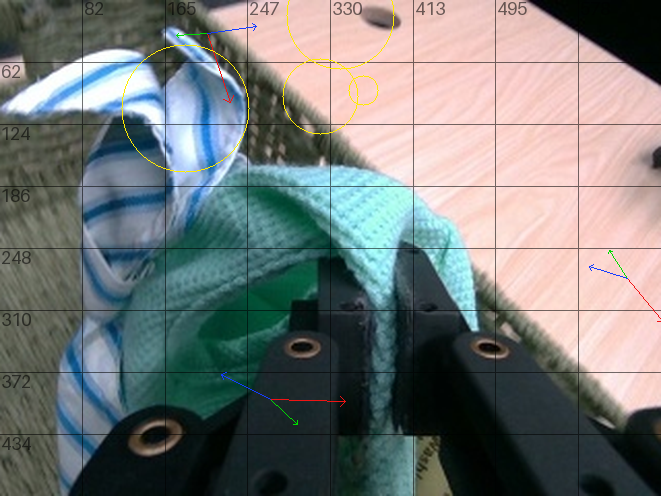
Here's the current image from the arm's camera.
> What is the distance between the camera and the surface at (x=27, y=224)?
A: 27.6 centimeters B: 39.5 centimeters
A
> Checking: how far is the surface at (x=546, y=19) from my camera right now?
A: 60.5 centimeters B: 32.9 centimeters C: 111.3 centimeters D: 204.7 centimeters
A
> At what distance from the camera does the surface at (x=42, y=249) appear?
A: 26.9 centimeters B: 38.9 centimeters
A
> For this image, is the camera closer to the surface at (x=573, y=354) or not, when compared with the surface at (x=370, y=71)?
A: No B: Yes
B
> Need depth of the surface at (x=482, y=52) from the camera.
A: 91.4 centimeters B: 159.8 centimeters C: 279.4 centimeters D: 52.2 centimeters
D
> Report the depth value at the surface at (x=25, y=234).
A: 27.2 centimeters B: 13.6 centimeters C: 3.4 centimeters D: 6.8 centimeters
A
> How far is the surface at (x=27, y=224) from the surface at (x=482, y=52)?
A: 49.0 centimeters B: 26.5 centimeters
A
